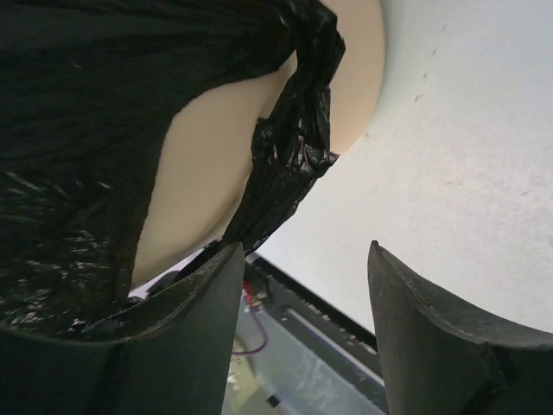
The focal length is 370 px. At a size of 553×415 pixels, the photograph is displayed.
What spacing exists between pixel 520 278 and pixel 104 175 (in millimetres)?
251

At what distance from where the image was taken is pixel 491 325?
66 mm

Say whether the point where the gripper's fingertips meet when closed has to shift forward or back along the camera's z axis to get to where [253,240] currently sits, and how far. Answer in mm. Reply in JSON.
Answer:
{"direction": "forward", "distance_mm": 37}

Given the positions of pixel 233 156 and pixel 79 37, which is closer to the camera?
pixel 79 37

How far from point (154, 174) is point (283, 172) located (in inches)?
2.25

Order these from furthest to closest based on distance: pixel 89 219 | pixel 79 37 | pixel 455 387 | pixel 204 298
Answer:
1. pixel 89 219
2. pixel 79 37
3. pixel 204 298
4. pixel 455 387

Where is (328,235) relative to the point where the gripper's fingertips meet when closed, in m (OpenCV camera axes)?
(0.045, 0.013, 0.251)

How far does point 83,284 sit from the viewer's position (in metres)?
0.142

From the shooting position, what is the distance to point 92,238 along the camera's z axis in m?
0.138

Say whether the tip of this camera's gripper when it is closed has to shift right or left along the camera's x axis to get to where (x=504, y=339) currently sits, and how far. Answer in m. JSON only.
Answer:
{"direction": "right", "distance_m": 0.023}

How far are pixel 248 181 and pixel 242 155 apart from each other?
0.013 metres

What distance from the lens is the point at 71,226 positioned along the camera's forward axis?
131 mm

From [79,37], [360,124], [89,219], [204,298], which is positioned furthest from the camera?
[360,124]

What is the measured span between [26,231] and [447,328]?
12.5 cm

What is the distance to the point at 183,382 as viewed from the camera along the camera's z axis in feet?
0.256

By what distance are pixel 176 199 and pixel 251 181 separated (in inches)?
1.37

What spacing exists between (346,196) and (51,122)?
10.39 inches

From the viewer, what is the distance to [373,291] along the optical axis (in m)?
0.131

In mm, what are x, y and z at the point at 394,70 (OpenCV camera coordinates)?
(78, -91, 240)

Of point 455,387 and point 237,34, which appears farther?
point 237,34

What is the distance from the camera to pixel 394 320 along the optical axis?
0.329 ft

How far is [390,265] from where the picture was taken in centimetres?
11.1

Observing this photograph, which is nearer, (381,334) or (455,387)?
(455,387)

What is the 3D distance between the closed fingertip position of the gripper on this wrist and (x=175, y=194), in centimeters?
5.6

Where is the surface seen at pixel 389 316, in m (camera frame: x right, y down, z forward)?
(0.033, 0.032, 0.106)

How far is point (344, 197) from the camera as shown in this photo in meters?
0.347

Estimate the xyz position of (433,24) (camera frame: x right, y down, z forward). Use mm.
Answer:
(90, -105, 205)
